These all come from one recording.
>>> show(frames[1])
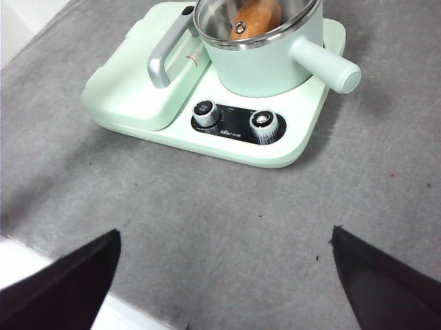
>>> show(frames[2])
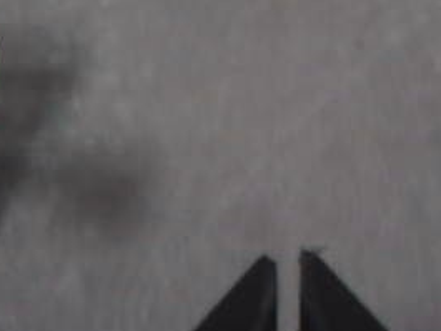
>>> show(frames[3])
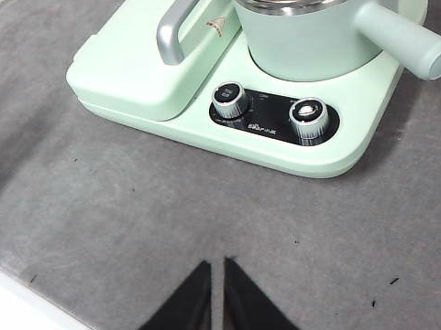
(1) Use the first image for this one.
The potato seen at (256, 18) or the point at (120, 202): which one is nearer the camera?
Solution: potato seen at (256, 18)
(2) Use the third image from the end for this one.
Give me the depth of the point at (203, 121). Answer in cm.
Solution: 41.0
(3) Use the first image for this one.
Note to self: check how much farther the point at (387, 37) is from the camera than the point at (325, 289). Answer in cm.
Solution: 17.0
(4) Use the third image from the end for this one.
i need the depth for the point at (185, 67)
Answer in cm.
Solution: 45.3
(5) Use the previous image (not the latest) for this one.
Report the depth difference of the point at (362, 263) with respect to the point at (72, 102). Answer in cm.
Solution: -12.7
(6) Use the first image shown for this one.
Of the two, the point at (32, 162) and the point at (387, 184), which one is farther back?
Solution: point at (32, 162)
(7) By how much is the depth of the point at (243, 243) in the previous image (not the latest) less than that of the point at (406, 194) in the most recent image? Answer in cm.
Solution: 5.5
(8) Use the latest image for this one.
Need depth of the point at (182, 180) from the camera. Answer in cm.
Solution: 46.2
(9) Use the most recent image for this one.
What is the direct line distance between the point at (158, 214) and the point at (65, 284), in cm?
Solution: 12.0
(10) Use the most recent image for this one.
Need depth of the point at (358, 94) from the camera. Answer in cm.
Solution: 38.8
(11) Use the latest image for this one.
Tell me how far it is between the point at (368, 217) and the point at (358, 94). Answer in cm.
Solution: 11.5
